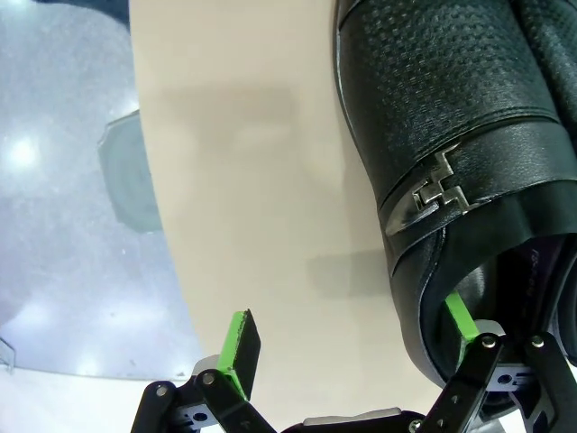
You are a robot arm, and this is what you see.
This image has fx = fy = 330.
The spot at (315, 164) sits deeper in the scene than the spot at (386, 31), by 0.060 m.
Relative to the camera, the small silver buckle at pixel (439, 188) sits at a depth of 0.105 m.
The difference in camera distance, the spot at (29, 316) minus the spot at (171, 400), is 1.209 m.
The small silver buckle at pixel (439, 188) and the spot at (406, 238) sit about 0.025 m from each other.
Looking through the camera, the spot at (406, 238) is about 0.122 m away.
The distance between the lens and the spot at (315, 300) is 0.207 m.
The range from the camera to the spot at (226, 63) is 0.152 m.
